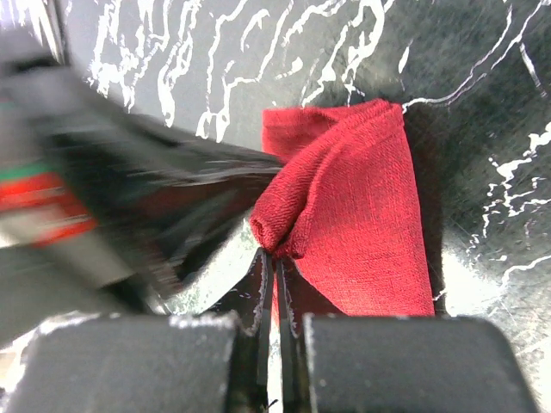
camera range to the surface at <257, 136>: 8.5 inches
the surface at <461, 309>/the surface at <27, 368> farther from lens: the surface at <461, 309>
the surface at <430, 276>/the surface at <255, 79> farther from lens: the surface at <255, 79>
distance the surface at <430, 276> to the surface at <288, 26>: 6.1 inches
the surface at <393, 213> z distance from camera: 6.2 inches
